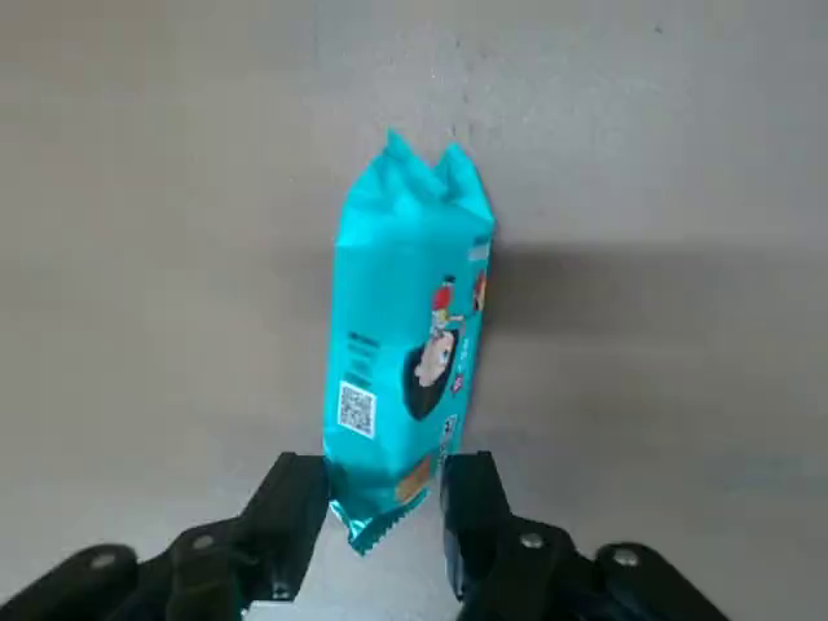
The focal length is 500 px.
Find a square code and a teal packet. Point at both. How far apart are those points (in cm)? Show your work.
Square code: pixel (356, 409), depth ≈ 15.3 cm
Teal packet: pixel (405, 311), depth ≈ 14.0 cm
Difference in the image plane ≈ 3.4 cm
Depth difference = 15.3 - 14.0 = 1.3 cm
Straight-line distance = √(difference in the image plane² + depth difference²) = √(3.4² + 1.3²) = 3.6 cm
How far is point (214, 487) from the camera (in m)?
0.228
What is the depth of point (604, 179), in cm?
16.7
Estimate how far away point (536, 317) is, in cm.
18.2
